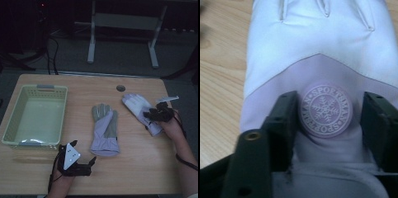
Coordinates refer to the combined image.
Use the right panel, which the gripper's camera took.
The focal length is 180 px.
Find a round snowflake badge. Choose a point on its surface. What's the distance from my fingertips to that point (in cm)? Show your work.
Where the fingertips would meet: pixel (325, 109), depth ≈ 11.2 cm
Round snowflake badge: pixel (326, 111), depth ≈ 9.0 cm
Forward = object depth - fingertip depth = 9.0 - 11.2 = -2.2 cm
Right of the fingertips ≈ -0.1 cm
Down from the fingertips ≈ 0.0 cm
Straight-line distance = sqrt(forward^2 + right^2 + down^2) = sqrt((-2.2)^2 + (-0.1)^2 + 0.0^2) = 2.2 cm
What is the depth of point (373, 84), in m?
0.101
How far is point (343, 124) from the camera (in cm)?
8.8
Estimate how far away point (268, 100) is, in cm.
9.4
